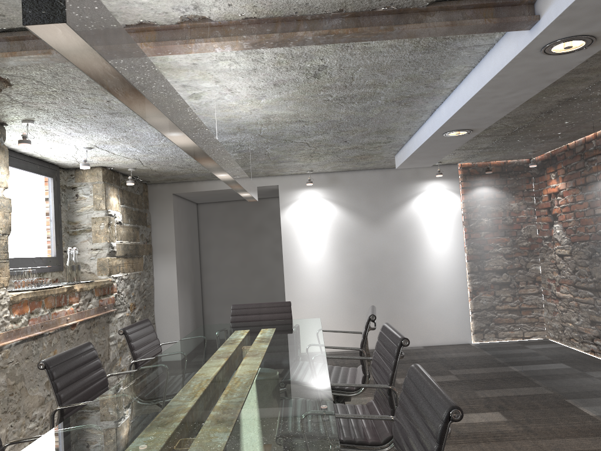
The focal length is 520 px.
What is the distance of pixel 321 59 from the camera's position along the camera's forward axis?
8.33 feet

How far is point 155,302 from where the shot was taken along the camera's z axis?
626cm

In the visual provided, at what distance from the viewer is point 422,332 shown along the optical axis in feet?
20.3

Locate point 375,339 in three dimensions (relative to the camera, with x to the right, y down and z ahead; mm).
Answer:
(891, 1352, 6194)

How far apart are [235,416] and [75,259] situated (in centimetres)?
319

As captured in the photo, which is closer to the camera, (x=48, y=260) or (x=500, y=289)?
(x=48, y=260)

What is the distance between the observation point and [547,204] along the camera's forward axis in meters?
4.00

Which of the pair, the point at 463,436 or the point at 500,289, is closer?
the point at 463,436

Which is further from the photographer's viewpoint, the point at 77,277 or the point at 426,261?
the point at 426,261

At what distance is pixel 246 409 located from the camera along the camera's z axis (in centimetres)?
175

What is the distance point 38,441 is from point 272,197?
6155 millimetres

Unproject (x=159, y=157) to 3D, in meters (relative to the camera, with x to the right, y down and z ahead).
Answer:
(-1.28, -0.62, 4.71)

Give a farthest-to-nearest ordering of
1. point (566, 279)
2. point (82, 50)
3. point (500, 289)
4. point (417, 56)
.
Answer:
point (500, 289) → point (566, 279) → point (417, 56) → point (82, 50)

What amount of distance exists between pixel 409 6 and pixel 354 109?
4.82ft

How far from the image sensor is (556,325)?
3.99 meters

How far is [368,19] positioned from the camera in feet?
6.78

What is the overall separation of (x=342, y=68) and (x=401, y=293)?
4016mm

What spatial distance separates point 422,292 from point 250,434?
16.3 ft

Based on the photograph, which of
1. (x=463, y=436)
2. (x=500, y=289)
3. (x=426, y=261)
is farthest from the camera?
(x=426, y=261)

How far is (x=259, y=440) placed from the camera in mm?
1447

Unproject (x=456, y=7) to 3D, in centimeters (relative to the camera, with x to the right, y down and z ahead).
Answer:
(62, -86, 205)

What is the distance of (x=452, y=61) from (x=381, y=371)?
5.23ft

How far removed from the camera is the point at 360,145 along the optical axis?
15.7 feet
